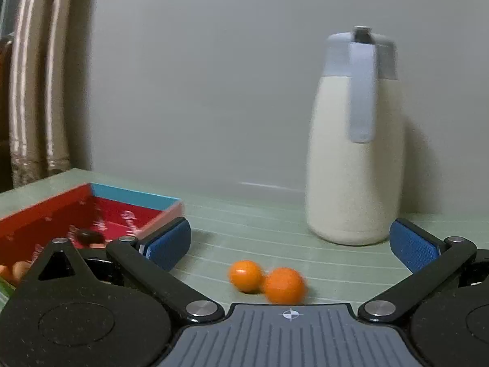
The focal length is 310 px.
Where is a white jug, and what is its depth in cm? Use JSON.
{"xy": [355, 157], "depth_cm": 34.8}
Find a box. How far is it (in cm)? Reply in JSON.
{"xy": [116, 212], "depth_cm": 37.7}
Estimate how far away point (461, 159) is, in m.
0.467
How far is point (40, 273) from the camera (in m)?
0.057
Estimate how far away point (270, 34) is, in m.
0.519
